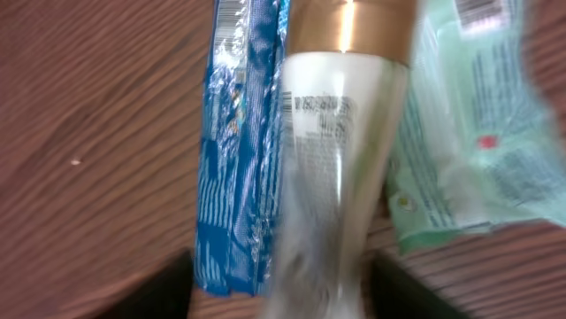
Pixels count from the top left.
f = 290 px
Farther one, the spot at pixel [481, 131] or the spot at pixel [459, 264]?
the spot at pixel [459, 264]
What's the camera's distance to the spot at pixel [139, 301]?
0.061m
Let me check the distance from the spot at pixel [459, 264] to the spot at pixel [481, 131].
0.076m
closer to camera: the spot at pixel [504, 218] or the spot at pixel [198, 52]?
the spot at pixel [504, 218]
Compared with the spot at pixel [188, 149], is the spot at pixel [390, 179] farther from the camera? (yes/no)
no
What is the Euclidean distance between the spot at pixel [390, 179] and the spot at pixel [188, 149]?
0.120m
If I drew a straight line from the spot at pixel [198, 52] to the spot at pixel [504, 218], how long would it be?
0.175m
